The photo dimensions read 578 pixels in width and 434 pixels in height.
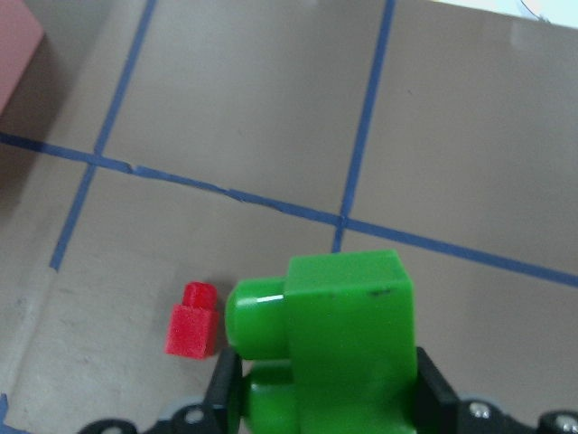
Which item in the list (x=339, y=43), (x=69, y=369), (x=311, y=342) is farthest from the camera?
(x=339, y=43)

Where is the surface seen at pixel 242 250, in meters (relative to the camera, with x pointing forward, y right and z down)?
(0.367, -0.042, 0.030)

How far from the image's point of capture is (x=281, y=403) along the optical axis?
0.137 meters

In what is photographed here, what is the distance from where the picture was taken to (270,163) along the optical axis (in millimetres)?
383

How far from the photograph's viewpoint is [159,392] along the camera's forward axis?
1.129 feet

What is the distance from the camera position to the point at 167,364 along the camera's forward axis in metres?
0.349

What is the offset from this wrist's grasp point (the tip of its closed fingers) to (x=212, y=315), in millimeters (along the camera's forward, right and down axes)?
(169, -73, 19)

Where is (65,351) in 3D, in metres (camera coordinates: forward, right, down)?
(0.355, -0.191, 0.114)

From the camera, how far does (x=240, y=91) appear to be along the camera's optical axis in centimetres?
40.2

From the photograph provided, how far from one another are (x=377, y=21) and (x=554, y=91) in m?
0.177

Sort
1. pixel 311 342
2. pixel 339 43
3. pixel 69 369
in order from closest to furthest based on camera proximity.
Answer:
pixel 311 342
pixel 69 369
pixel 339 43

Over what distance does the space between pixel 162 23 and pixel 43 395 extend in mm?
360

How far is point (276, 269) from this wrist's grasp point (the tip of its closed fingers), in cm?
20.3

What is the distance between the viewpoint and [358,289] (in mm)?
123

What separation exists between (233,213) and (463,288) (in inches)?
8.13

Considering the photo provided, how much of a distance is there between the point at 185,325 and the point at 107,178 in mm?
161

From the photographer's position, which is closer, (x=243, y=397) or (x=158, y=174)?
(x=243, y=397)

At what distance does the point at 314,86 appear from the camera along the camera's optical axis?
1.307 ft

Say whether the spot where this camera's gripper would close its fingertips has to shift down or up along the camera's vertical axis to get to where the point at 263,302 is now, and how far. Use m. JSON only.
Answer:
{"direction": "up", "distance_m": 0.029}

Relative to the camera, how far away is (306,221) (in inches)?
14.55

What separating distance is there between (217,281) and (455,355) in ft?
0.674

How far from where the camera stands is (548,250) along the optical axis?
0.353 m

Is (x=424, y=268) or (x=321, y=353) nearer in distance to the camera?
(x=321, y=353)

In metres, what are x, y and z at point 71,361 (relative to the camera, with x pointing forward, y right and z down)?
(0.353, -0.185, 0.122)

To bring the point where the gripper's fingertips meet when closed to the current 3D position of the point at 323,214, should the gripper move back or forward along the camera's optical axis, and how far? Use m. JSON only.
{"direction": "forward", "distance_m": 0.210}

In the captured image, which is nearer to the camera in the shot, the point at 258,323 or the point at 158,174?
the point at 258,323

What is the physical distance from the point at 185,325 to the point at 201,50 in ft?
0.867
